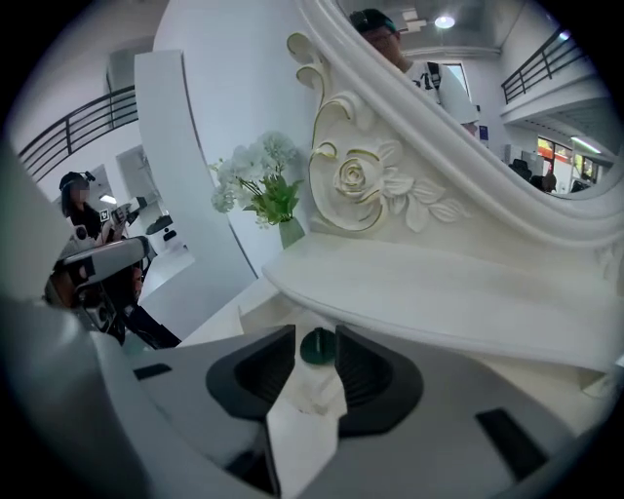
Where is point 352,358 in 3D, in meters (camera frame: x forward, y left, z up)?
(0.082, -0.025, -0.069)

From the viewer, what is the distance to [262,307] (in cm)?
19.6

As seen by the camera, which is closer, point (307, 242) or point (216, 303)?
point (307, 242)

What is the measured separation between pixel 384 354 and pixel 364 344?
15 millimetres

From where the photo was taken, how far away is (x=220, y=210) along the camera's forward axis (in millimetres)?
199

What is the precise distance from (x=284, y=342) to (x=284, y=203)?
21.6cm

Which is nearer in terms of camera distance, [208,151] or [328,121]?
[328,121]

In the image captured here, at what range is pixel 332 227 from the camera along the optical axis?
0.250 metres

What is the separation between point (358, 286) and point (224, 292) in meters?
0.847

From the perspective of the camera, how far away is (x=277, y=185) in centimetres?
23.4

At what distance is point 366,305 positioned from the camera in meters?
0.130

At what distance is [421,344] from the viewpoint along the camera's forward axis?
0.310 feet

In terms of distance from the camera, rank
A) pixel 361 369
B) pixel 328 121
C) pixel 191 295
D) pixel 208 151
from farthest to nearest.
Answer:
pixel 191 295, pixel 208 151, pixel 328 121, pixel 361 369

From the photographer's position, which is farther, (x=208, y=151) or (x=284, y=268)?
(x=208, y=151)

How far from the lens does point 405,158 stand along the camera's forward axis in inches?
5.15

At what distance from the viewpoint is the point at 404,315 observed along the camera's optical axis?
4.32 inches

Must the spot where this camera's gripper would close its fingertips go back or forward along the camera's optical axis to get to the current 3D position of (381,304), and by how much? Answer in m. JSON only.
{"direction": "forward", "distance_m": 0.019}

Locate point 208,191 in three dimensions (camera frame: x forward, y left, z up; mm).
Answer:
(591, 511, 296)

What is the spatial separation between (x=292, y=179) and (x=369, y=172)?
191mm

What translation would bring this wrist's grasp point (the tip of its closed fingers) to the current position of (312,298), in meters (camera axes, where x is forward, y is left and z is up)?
(0.048, -0.005, 0.003)

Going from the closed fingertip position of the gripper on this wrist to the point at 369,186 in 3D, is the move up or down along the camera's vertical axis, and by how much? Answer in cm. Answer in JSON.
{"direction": "up", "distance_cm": 13.0}

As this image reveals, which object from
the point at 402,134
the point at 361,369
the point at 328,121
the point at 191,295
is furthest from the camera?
the point at 191,295

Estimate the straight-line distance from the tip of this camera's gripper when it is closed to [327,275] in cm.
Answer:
8.2

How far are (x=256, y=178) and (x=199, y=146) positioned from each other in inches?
27.87

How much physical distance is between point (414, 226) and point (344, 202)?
10.2 centimetres

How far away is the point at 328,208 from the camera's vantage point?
9.10 inches

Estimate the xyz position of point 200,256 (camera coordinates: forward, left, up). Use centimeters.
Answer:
(62.6, 56.5, -2.1)
